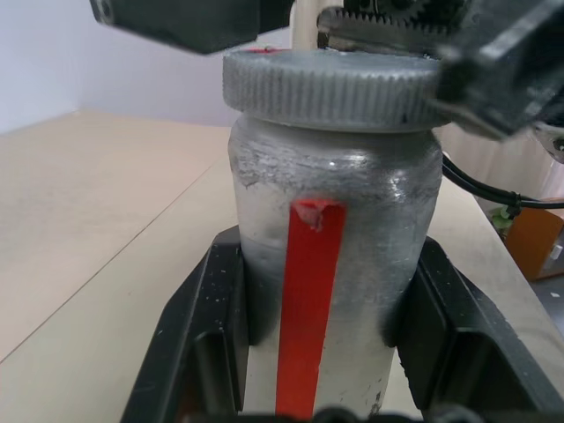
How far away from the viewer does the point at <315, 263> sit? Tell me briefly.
Estimated at 6.2 cm.
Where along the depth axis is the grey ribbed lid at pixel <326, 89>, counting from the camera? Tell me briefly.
5.2 cm or so.
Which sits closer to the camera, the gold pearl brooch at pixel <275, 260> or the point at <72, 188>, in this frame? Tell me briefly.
I don't see a gold pearl brooch.
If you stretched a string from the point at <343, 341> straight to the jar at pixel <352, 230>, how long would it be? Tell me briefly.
Best guess: 2.6 cm.
